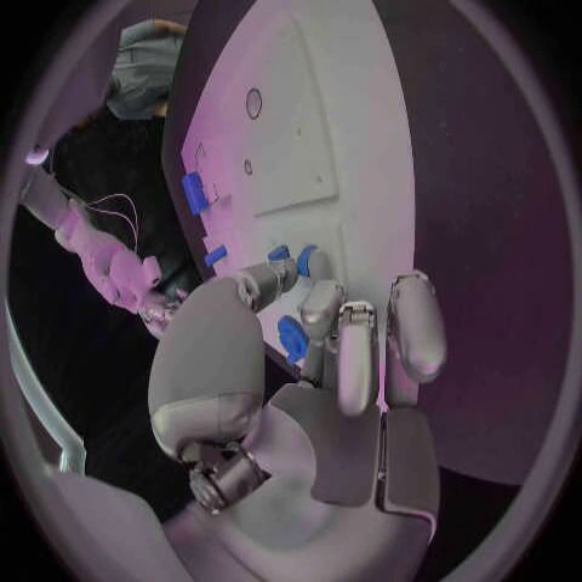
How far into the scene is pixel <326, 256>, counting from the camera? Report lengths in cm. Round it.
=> 13 cm
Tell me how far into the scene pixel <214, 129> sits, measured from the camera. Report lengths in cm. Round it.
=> 16 cm
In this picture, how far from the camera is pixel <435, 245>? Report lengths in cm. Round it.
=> 8 cm
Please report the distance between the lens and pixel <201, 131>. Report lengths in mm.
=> 180 mm
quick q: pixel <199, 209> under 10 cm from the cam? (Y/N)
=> N
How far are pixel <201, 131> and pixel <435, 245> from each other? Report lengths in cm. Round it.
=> 30 cm
